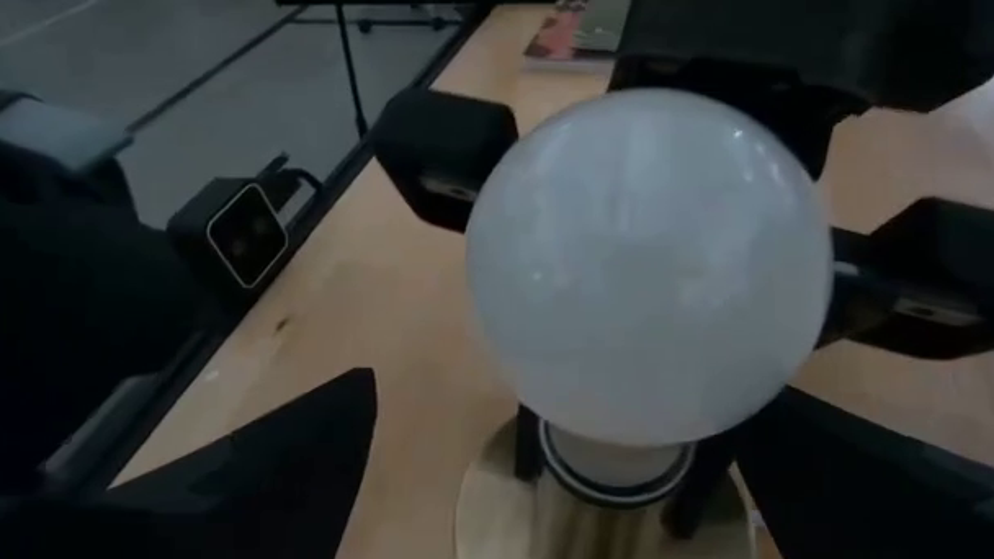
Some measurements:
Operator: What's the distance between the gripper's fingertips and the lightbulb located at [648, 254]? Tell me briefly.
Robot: About 5.0 cm.
